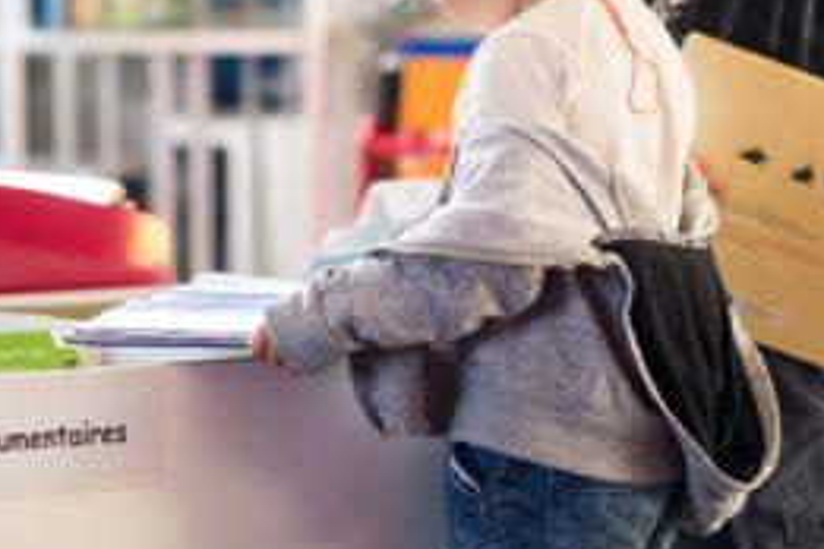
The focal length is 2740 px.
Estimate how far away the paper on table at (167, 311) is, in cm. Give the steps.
Edge pixels: (65, 339), (297, 283)
Real span ~ 18.3 cm
Apparent span = sqrt((297 - 65)**2 + (339 - 283)**2) = 239 px
Distance = focal length * real span / apparent span = 2740 * 18.3 / 239 = 209.8 cm
